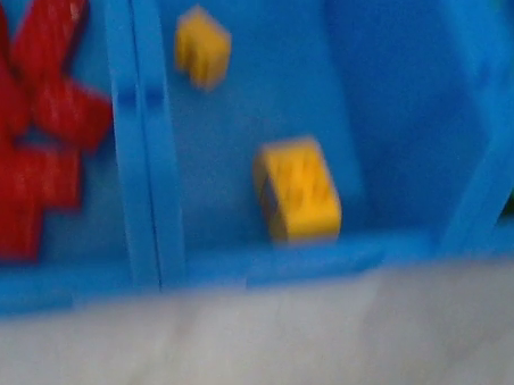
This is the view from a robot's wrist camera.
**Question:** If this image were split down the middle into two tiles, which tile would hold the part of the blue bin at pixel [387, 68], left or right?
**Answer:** right

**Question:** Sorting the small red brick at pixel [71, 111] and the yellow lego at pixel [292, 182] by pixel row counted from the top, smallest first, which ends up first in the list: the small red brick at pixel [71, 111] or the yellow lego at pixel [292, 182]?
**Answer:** the small red brick

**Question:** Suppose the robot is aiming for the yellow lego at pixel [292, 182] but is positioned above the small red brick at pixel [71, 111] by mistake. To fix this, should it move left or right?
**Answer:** right

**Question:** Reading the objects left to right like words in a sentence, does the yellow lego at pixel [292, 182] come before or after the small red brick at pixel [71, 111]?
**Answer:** after

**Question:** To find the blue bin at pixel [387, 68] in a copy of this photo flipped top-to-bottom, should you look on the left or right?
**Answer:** right

